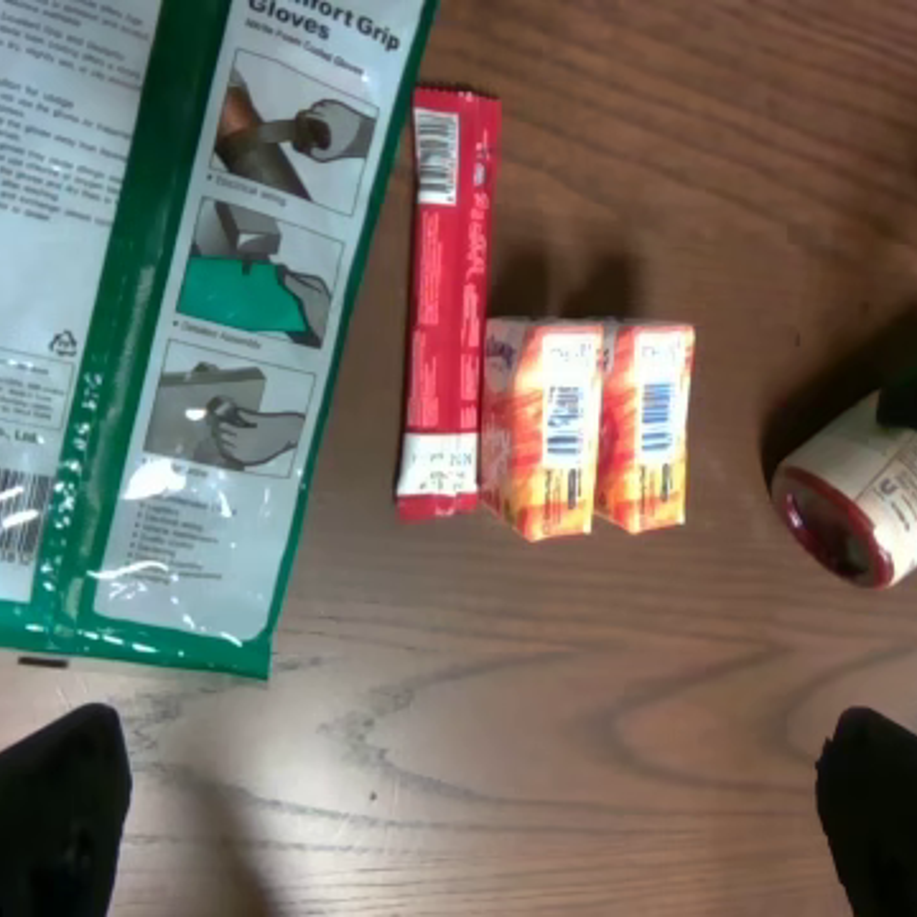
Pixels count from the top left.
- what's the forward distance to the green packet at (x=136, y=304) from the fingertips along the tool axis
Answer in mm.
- Still 190 millimeters.
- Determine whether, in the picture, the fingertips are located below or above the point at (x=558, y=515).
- In the picture, the fingertips are below the point at (x=558, y=515).
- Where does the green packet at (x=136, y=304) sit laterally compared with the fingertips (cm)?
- Something like 10.7 centimeters left.
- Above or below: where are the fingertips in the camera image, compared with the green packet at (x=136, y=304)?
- The fingertips appear below the green packet at (x=136, y=304) in the camera image.
